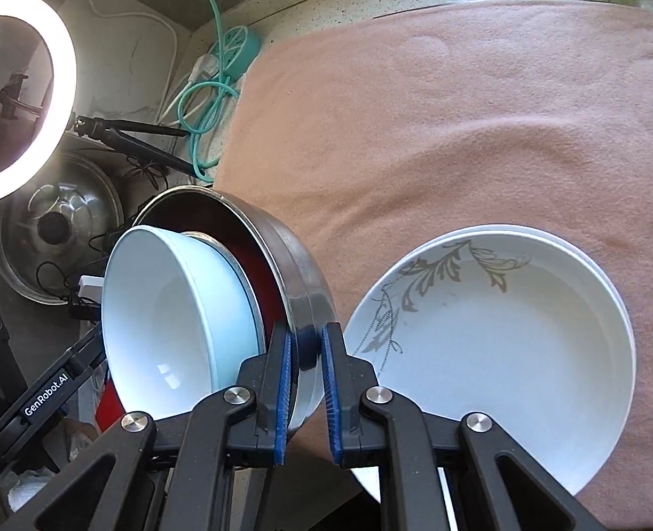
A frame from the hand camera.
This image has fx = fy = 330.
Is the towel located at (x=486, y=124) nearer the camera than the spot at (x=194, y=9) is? yep
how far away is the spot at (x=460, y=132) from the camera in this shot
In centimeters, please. 21.5 cm
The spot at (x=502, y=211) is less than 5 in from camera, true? nope
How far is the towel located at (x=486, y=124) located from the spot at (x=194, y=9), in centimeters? 56.0 cm
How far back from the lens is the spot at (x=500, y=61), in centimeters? 20.2 cm
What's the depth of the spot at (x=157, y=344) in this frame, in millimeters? 167 mm
